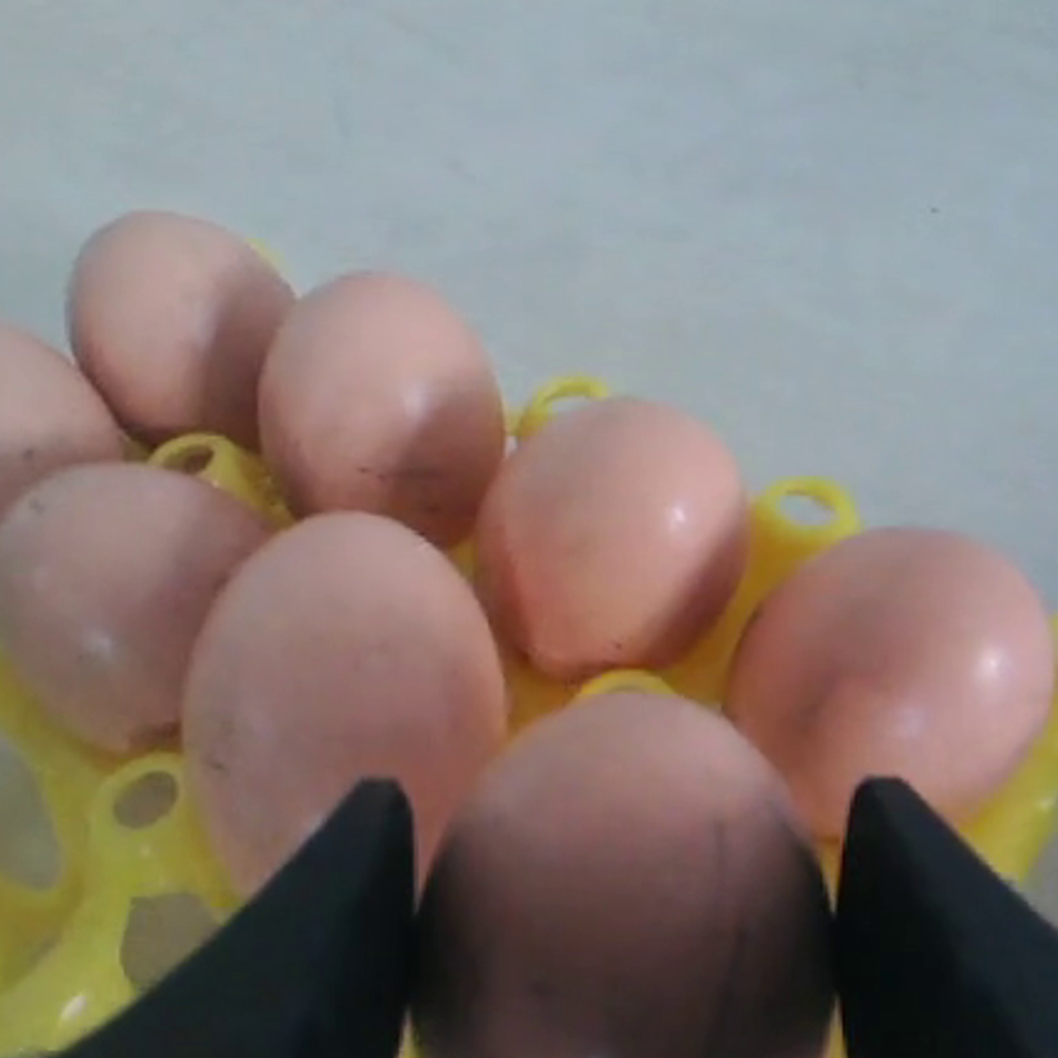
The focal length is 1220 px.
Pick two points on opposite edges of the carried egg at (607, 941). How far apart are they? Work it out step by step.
Real span: about 3.6 cm
Edge pixels: (417, 941), (828, 941)
Apparent span = 828 - 417 = 411 px
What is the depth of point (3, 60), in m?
0.418
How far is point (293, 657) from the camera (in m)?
0.157
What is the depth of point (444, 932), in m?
0.104
